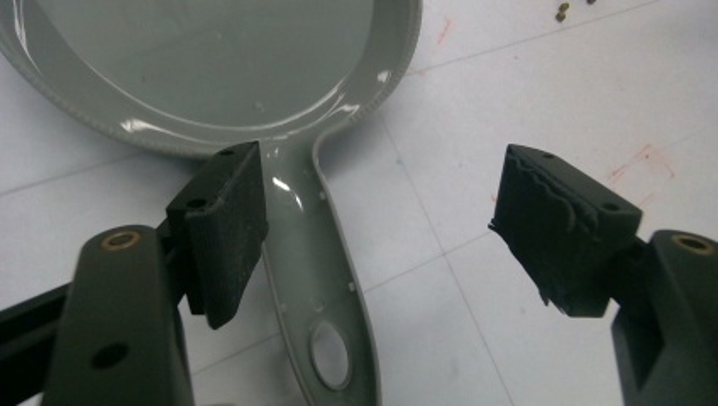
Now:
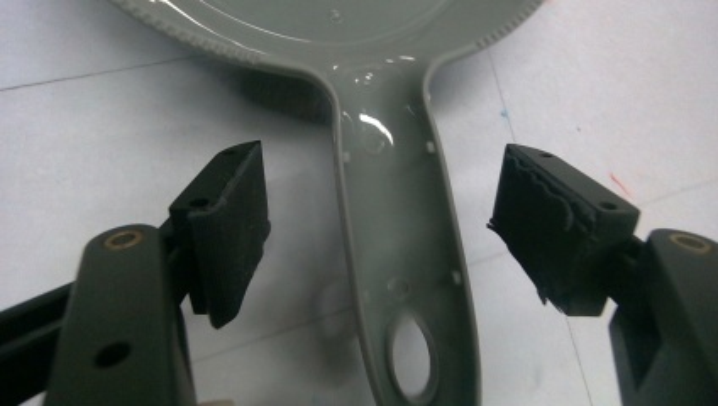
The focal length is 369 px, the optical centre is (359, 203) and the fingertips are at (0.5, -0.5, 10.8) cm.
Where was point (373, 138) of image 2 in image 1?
[285, 194]
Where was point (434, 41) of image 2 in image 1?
[329, 116]
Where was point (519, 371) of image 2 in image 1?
[437, 364]
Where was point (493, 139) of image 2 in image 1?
[393, 181]
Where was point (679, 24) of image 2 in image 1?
[527, 79]
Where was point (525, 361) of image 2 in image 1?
[442, 354]
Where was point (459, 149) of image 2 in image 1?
[366, 193]
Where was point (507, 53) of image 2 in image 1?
[395, 116]
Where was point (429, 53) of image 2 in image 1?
[321, 126]
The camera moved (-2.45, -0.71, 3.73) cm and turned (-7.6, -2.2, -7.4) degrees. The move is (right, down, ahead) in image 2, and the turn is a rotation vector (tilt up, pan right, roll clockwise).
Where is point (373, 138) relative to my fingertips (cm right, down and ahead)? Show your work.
Match in image 1: (285, 194)
Lens distortion: small
With the camera's turn undone = (285, 194) rotated by (7.6, 2.2, 7.4) degrees = (304, 136)
Shift in x = 304 - 373 = -69 px
Pixels from centre = 304 - 359 = -55 px
Depth = (focal length * move right - pixels from centre * move ahead) / shift = (369 * (-2.45) - (-55) * 3.73) / (-69) = (-904.05 - (-205.15)) / (-69) = -698.9 / (-69) = 10.1 cm
Right of the camera = (x - centre x) * depth / focal length = (373 - 359) * 10.1 / 369 = 0.4 cm
Down from the camera = (y - centre y) * depth / focal length = (138 - 203) * 10.1 / 369 = -1.8 cm
From the fingertips = (right, down, depth) - fingertips = (0.4, -1.8, 10.1) - (0.5, -0.5, 10.8) = (-0.1, -1.3, -0.7) cm
Would closing now pinch that exact spot? maybe
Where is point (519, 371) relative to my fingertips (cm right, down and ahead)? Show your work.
Match in image 1: (437, 364)
Lens distortion: small
With the camera's turn undone = (437, 364) rotated by (7.6, 2.2, 7.4) degrees = (430, 319)
Shift in x = 430 - 519 = -89 px
Pixels from centre = 430 - 359 = 71 px
Depth = (focal length * move right - pixels from centre * move ahead) / shift = (369 * (-2.45) - 71 * 3.73) / (-89) = (-904.05 - 264.83) / (-89) = -1168.88 / (-89) = 13.1 cm
Right of the camera = (x - centre x) * depth / focal length = (519 - 359) * 13.1 / 369 = 5.7 cm
Down from the camera = (y - centre y) * depth / focal length = (371 - 203) * 13.1 / 369 = 6.0 cm
From the fingertips = (right, down, depth) - fingertips = (5.7, 6.0, 13.1) - (0.5, -0.5, 10.8) = (5.2, 6.5, 2.3) cm
Would closing now pinch that exact spot? no
